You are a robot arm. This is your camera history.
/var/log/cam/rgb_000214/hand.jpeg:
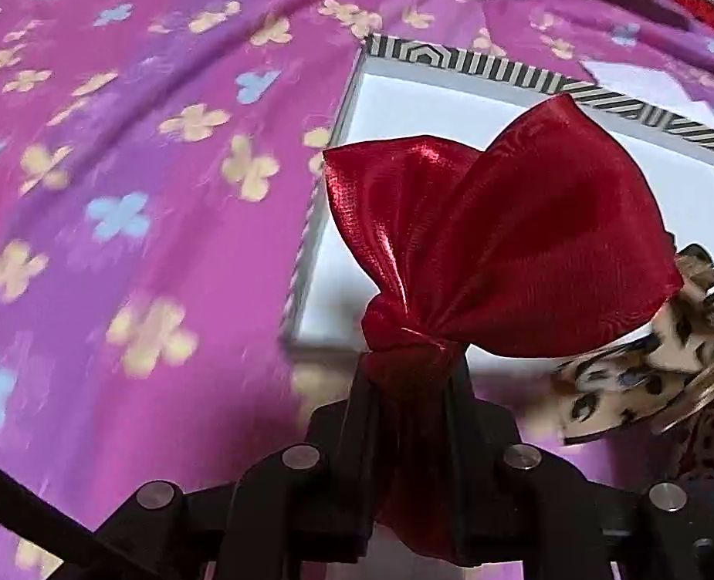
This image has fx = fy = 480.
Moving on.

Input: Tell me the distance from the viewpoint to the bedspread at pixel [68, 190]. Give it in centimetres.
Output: 24.8
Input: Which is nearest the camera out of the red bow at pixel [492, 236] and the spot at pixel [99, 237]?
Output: red bow at pixel [492, 236]
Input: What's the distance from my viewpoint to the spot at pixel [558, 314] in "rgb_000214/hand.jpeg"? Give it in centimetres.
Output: 8.6
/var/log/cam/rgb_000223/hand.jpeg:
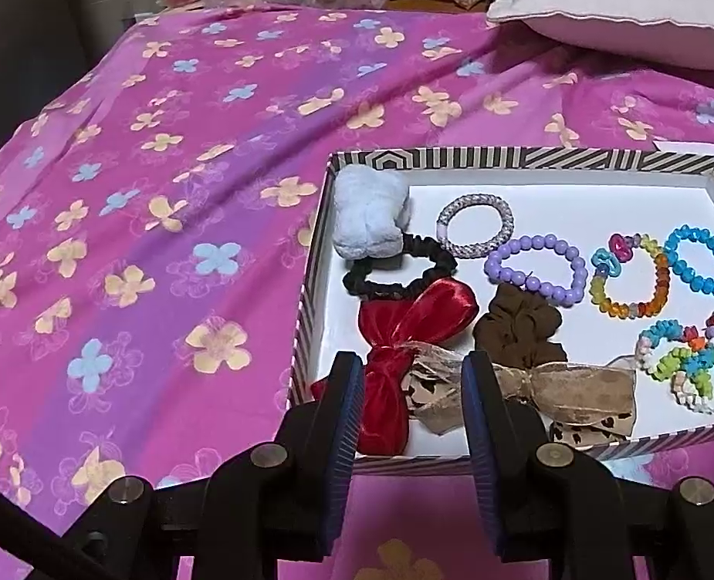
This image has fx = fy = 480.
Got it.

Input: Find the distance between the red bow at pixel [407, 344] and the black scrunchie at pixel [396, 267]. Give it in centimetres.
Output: 9.2
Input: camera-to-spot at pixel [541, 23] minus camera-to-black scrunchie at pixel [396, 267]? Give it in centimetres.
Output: 9.8
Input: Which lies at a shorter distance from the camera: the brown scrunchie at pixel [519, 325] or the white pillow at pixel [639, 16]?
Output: brown scrunchie
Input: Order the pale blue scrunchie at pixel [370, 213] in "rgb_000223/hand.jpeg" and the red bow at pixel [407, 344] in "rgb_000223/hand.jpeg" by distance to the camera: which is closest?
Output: red bow
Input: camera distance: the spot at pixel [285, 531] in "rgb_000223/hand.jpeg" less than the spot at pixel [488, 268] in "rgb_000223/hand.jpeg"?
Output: yes
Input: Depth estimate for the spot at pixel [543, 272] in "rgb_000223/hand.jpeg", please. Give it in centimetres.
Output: 30.1
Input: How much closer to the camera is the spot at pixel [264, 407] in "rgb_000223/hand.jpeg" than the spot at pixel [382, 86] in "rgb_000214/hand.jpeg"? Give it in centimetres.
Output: 4.4
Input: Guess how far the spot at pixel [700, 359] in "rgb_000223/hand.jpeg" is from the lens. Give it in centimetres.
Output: 23.4
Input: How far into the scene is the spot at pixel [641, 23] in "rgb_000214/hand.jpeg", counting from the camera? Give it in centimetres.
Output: 39.7
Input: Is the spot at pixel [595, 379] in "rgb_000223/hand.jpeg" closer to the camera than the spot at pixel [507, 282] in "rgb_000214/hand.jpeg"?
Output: no
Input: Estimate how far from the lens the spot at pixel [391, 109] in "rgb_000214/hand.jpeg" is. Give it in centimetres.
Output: 30.3
